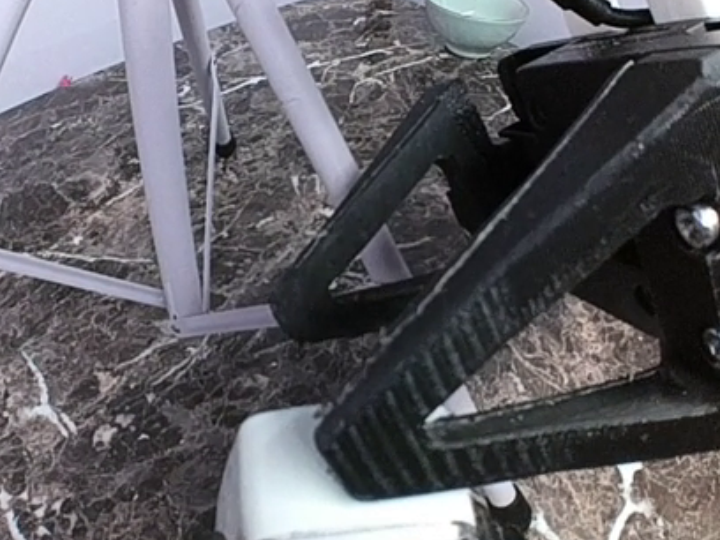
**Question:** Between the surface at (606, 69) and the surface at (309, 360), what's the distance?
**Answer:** Between the surface at (606, 69) and the surface at (309, 360), the distance is 28 cm.

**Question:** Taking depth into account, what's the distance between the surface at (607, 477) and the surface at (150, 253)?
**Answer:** The distance of the surface at (607, 477) from the surface at (150, 253) is about 32 cm.

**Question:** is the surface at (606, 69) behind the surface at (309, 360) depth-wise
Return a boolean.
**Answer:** False

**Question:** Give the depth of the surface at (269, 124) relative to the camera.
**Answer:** In this image, the depth of the surface at (269, 124) is roughly 52 cm.

